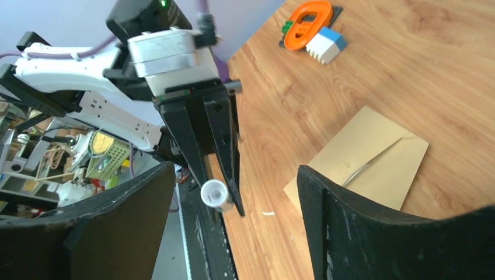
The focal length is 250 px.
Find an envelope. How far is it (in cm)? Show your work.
Position in the image: (373, 151)
Edge pixels: (335, 135), (412, 180)
Apparent span = √((412 − 335)² + (180 − 135)²) = 89 px
Actual span ≈ 14.4 cm
Distance from the camera = focal length × actual span / apparent span = 250 × 14.4 / 89 = 40.4 cm
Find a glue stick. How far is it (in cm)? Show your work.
Position in the image: (220, 202)
Edge pixels: (203, 201), (228, 191)
Apparent span = √((228 − 203)² + (201 − 191)²) = 27 px
Actual span ≈ 2.3 cm
Distance from the camera = focal length × actual span / apparent span = 250 × 2.3 / 27 = 21.3 cm
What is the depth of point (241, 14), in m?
0.788
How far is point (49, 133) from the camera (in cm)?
84.4
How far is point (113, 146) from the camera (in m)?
0.982
